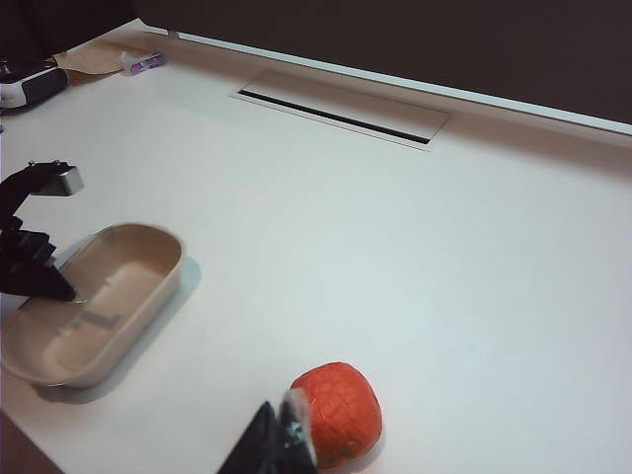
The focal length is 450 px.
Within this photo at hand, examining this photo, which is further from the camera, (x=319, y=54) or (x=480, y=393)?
(x=319, y=54)

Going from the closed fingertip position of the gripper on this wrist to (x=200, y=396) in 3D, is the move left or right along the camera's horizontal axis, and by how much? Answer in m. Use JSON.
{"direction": "left", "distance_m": 0.100}

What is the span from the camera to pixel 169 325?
465mm

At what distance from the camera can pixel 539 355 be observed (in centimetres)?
40.8

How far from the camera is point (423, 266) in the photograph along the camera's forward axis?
1.622 ft

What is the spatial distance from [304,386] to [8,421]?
0.288 metres

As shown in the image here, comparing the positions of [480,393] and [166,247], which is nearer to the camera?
[480,393]

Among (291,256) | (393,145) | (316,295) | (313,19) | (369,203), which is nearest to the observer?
(316,295)

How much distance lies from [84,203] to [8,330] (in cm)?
25.0

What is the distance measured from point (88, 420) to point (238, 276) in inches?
7.68

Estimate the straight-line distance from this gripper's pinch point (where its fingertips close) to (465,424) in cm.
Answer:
32.4

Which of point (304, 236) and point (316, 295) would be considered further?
point (304, 236)

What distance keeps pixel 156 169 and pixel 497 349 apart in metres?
0.523

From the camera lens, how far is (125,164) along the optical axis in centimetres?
68.8

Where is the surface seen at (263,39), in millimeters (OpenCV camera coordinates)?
(-113, -380, 872)

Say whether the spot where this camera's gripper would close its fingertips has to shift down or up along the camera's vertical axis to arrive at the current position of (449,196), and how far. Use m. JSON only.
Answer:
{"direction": "up", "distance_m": 0.088}

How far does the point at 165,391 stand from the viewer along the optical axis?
41.3 centimetres

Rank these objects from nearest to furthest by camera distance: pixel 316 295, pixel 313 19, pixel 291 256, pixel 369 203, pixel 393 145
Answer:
pixel 316 295, pixel 291 256, pixel 369 203, pixel 393 145, pixel 313 19

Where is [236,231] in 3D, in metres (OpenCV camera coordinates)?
(-0.106, -0.005, 0.560)

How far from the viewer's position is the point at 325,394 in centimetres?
32.3

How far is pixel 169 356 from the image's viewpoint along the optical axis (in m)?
0.439

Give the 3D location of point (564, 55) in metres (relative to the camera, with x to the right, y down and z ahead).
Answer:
(0.318, -0.236, 0.592)

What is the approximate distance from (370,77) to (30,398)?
0.685 meters

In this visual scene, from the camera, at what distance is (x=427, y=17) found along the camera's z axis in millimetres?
661

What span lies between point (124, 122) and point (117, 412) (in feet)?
1.775

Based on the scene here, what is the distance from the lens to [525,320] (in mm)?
435

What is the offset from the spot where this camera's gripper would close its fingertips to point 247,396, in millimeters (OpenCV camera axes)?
(-57, 107, 306)
